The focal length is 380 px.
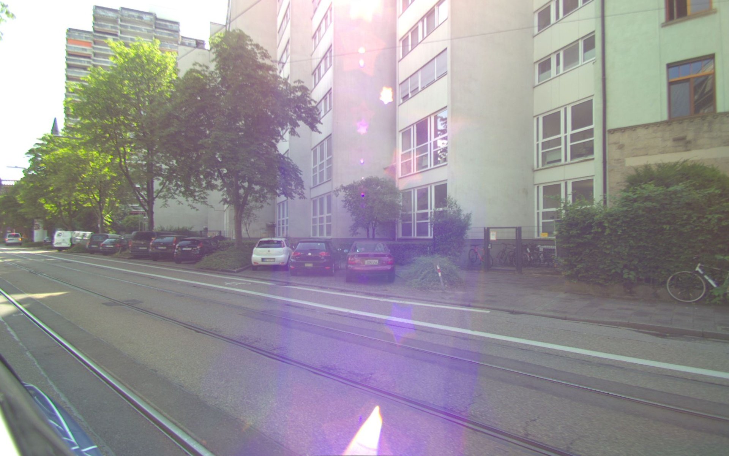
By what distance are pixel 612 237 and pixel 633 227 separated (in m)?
0.48

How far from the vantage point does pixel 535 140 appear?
21.0 metres

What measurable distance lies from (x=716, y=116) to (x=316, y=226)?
2137 cm

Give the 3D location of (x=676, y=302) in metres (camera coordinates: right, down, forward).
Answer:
(6.66, 1.55, 7.96)

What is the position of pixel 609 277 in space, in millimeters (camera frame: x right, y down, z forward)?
(6064, 1200, 9166)

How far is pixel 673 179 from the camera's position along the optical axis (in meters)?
9.20

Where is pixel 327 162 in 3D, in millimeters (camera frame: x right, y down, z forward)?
(-2151, -4206, 25753)

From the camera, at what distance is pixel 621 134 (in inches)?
553

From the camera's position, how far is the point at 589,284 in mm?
9474

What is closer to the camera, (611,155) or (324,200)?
(611,155)

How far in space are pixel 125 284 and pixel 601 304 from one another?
1291 centimetres

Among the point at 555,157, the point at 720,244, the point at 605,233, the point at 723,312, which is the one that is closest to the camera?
the point at 723,312

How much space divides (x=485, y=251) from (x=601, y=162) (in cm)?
542

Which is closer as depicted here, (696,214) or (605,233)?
(696,214)

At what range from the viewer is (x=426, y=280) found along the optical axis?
36.7 ft

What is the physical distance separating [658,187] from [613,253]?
1.78 meters

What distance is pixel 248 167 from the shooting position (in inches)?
698

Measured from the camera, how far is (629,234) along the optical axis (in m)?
8.92

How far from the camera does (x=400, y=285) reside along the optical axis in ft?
40.1

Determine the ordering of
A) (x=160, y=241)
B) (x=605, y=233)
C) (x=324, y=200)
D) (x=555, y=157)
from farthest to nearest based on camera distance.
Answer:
(x=324, y=200) > (x=160, y=241) > (x=555, y=157) > (x=605, y=233)

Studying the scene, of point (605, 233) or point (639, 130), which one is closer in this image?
point (605, 233)

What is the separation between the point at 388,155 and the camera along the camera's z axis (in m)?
25.6

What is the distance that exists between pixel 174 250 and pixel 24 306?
13.0m
